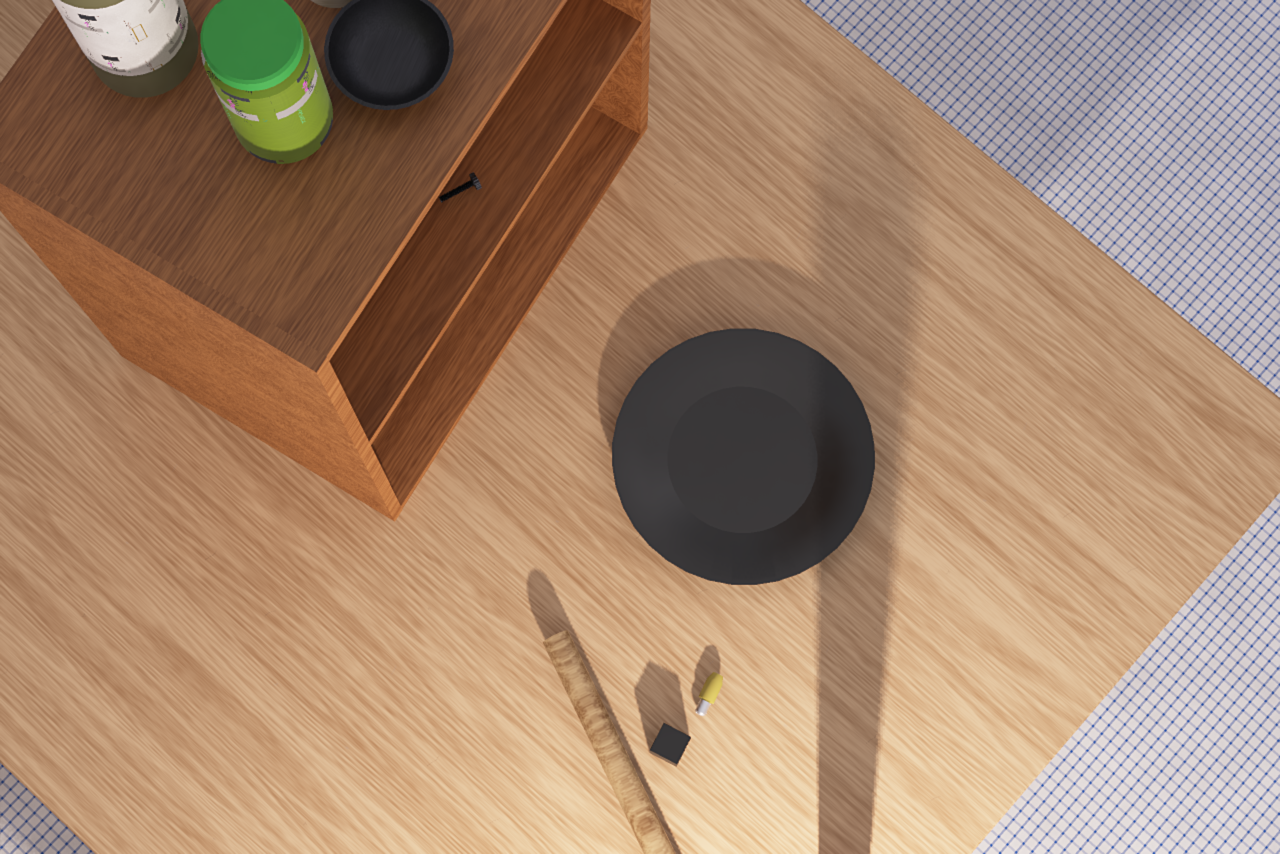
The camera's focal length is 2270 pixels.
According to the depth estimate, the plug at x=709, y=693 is 199 cm from the camera.
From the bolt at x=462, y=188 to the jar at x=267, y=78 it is 41 cm.
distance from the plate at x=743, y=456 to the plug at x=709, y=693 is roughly 22 cm
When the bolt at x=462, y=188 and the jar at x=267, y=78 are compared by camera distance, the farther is the bolt.
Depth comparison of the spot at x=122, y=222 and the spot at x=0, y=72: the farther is the spot at x=0, y=72.
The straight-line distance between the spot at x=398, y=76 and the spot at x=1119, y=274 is 82 cm.
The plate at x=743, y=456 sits 205 cm from the camera.
